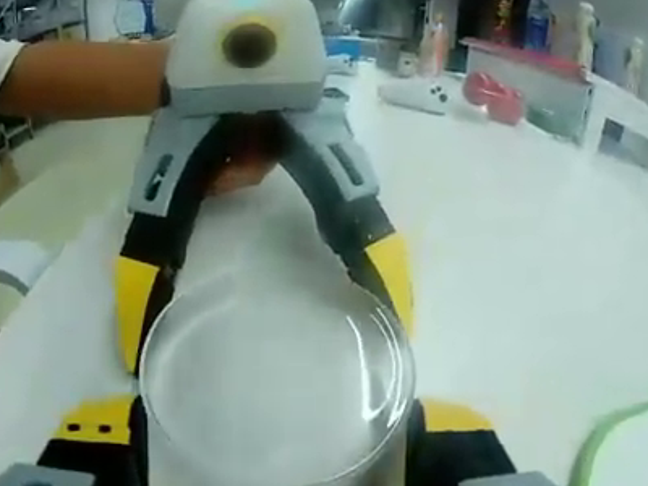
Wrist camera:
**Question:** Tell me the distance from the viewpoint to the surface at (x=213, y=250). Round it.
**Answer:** I'd estimate 19 centimeters.

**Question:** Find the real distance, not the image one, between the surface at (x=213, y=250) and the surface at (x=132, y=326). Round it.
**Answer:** Best guess: 8 centimeters.

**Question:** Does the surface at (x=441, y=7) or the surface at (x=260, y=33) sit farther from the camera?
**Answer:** The surface at (x=441, y=7) is further away.

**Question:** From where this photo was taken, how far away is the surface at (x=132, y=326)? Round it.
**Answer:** I'd estimate 12 centimeters.

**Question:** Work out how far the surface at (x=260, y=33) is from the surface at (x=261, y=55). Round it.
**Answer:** Somewhere around 1 centimeter.

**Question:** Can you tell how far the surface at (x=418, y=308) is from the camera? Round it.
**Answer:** Around 17 centimeters.

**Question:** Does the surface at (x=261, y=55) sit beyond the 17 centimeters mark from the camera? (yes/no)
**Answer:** no

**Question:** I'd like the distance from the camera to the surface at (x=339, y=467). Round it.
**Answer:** About 10 centimeters.

